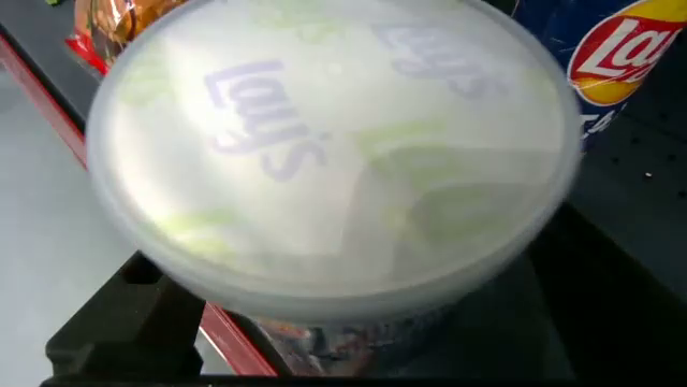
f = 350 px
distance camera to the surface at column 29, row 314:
1107 mm
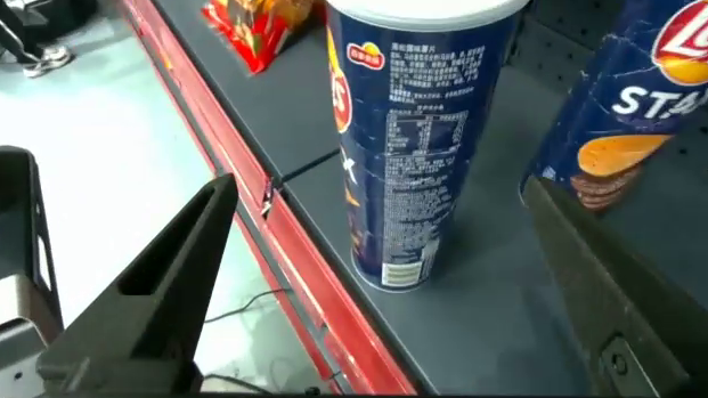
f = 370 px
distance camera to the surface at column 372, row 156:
155 mm
